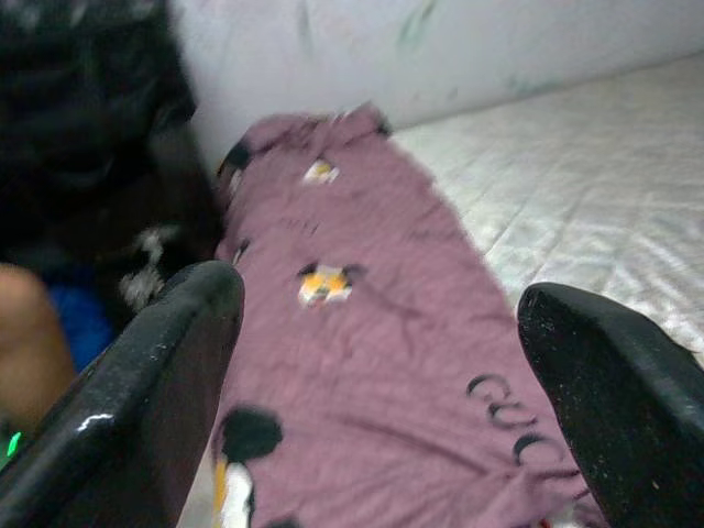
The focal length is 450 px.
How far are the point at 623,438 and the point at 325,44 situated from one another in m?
1.326

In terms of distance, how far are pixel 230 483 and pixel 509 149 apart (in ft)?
3.058

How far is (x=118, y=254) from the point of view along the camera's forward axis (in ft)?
3.388

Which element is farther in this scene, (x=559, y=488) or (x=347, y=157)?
(x=347, y=157)

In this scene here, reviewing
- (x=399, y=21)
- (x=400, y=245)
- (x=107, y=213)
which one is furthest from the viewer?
(x=399, y=21)

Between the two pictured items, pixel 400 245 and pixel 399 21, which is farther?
pixel 399 21

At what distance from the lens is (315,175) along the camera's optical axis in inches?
41.66

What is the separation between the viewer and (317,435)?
1.582 feet

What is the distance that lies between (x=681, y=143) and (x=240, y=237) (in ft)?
3.053

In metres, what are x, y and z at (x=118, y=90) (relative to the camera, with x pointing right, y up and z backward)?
(-0.453, 0.330, -0.853)

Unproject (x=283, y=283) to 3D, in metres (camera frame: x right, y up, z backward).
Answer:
(-0.120, -0.035, -0.754)

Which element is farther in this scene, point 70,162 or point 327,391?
point 70,162

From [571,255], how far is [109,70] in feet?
2.899

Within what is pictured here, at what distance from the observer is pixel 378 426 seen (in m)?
0.468

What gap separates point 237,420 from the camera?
536mm

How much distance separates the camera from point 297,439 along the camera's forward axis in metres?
0.485

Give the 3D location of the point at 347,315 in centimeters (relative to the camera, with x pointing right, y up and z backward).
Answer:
(-1.1, -7.6, -64.2)

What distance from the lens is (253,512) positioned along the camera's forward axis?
0.430 metres

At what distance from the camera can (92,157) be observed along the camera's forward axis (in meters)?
0.889

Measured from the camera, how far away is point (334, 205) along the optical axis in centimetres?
94.1

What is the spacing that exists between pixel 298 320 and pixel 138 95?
571mm

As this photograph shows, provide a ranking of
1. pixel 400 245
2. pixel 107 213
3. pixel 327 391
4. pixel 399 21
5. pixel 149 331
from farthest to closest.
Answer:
pixel 399 21 → pixel 107 213 → pixel 400 245 → pixel 327 391 → pixel 149 331

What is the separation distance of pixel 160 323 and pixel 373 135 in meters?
1.195
